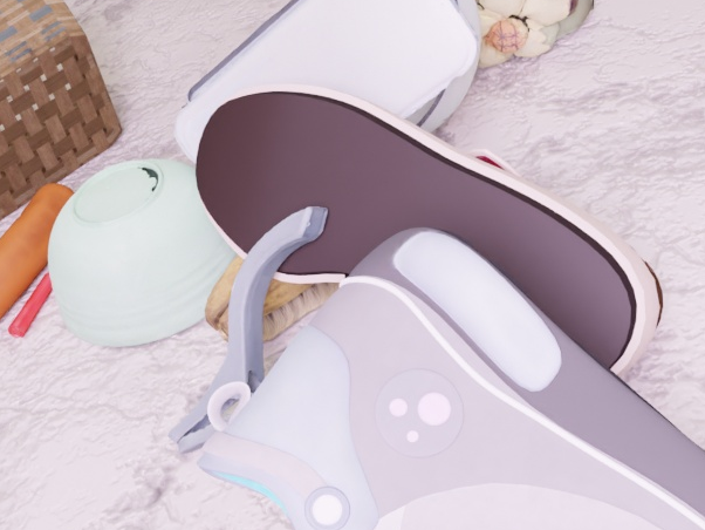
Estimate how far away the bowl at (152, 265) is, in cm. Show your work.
Endpoints: (47, 253), (235, 253)
Physical size ≈ 12.9 cm
Size in pixels = 235 - 47 = 188 px
Focal length ≈ 1070 px
Depth = focal length · physical size / size in pixels = 1070 · 12.9 / 188 = 73.4 cm
